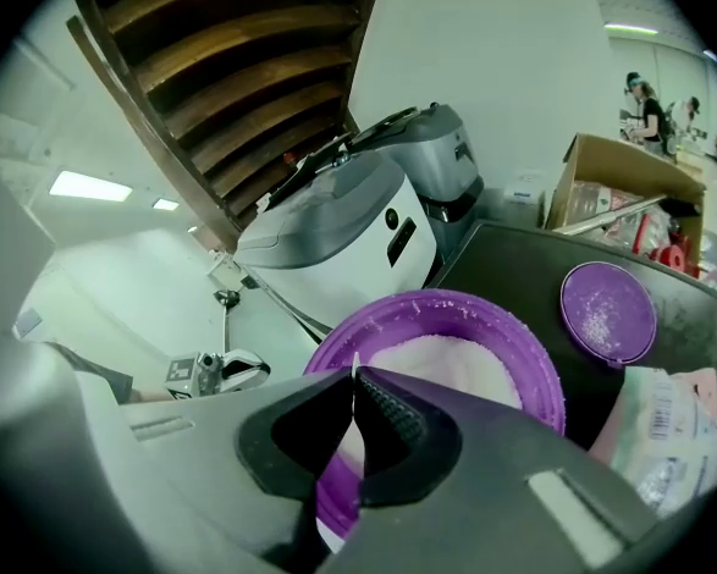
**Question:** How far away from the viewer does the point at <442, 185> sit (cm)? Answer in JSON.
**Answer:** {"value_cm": 73.6}

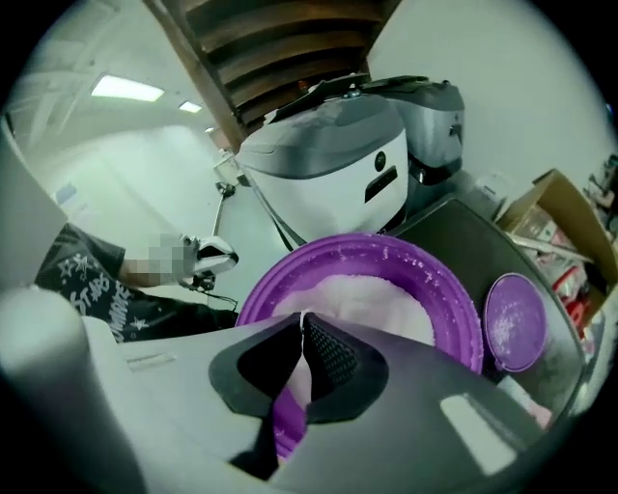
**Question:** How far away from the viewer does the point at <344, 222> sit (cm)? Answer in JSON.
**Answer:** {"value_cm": 40.1}

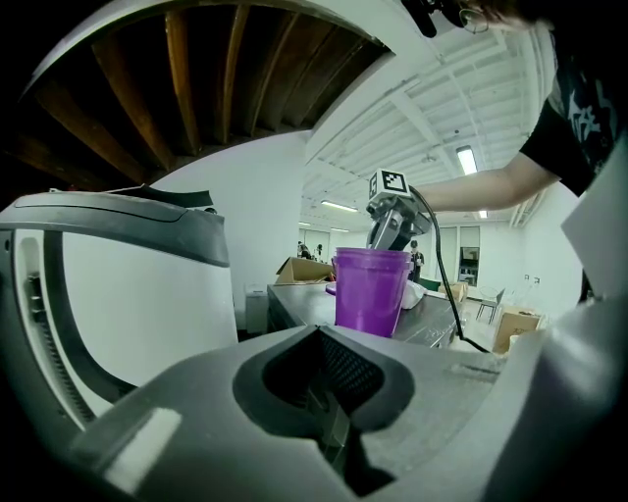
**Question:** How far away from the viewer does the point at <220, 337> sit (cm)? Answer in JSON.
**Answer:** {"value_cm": 22.1}

